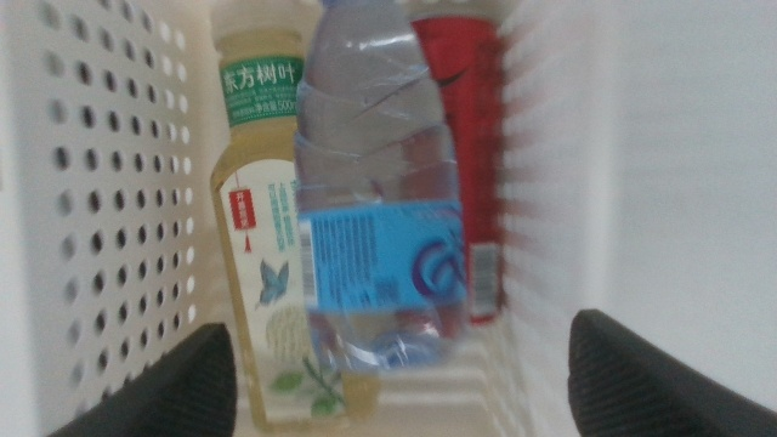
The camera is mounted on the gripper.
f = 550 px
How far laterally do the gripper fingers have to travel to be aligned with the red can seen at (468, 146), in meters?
Right by 0.031 meters
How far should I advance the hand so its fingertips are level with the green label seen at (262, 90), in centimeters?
Around 15.6 centimeters
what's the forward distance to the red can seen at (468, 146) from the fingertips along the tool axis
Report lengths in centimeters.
Around 13.9 centimeters
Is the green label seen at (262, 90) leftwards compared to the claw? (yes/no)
Yes
